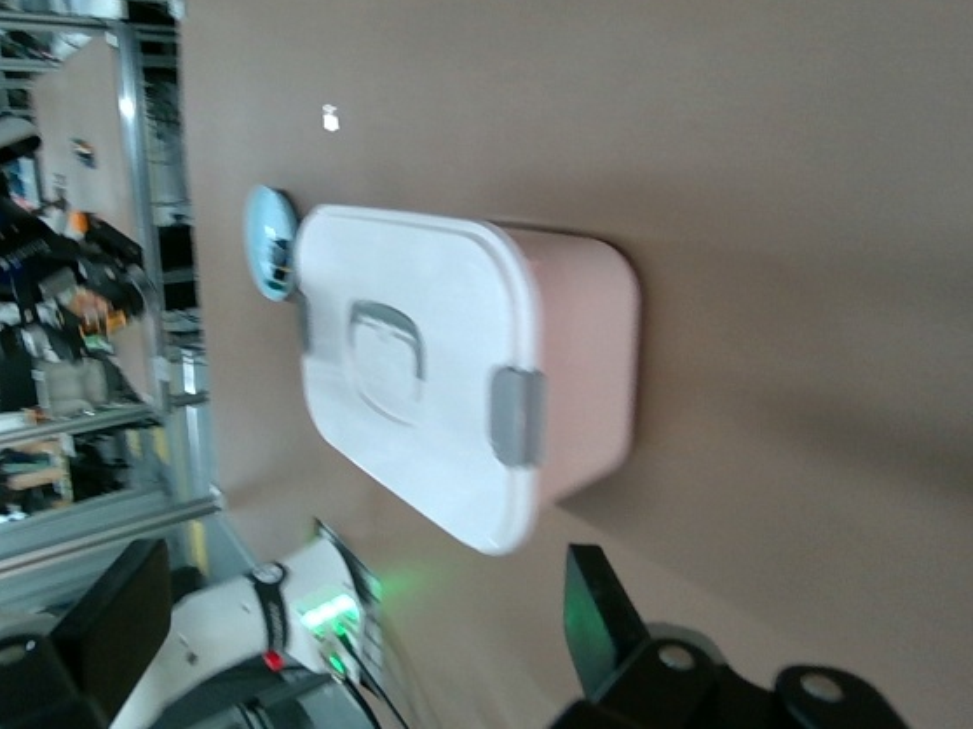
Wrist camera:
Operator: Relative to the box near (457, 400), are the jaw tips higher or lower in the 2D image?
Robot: lower
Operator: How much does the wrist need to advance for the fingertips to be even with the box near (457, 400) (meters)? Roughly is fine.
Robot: approximately 0.30 meters
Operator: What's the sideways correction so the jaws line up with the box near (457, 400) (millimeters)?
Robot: right: 40 millimeters
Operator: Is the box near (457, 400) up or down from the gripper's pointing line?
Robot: down
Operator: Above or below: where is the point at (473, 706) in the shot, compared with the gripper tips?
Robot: below
